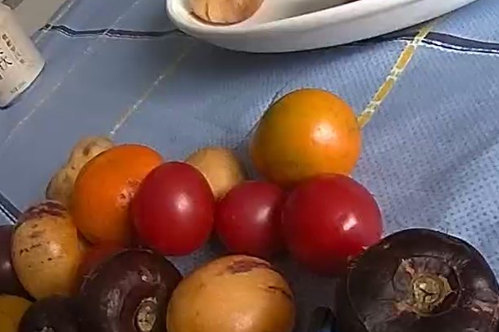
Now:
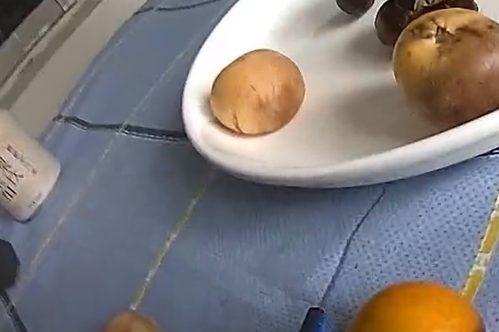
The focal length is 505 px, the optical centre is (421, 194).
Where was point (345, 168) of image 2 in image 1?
[281, 24]
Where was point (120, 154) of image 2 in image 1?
[102, 51]
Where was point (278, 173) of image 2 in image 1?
[233, 30]
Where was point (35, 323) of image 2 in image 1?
[3, 179]
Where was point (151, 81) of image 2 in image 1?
out of view
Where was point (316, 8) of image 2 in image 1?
out of view
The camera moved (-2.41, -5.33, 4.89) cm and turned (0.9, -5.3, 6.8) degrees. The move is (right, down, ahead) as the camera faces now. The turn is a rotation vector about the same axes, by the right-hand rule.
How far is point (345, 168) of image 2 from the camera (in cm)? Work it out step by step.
Same point in image 1: (281, 24)
Lens distortion: too large to triangulate
Depth ≈ 15.1 cm
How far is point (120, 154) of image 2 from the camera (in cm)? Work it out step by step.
Same point in image 1: (102, 51)
Lens distortion: too large to triangulate
Depth ≈ 31.3 cm
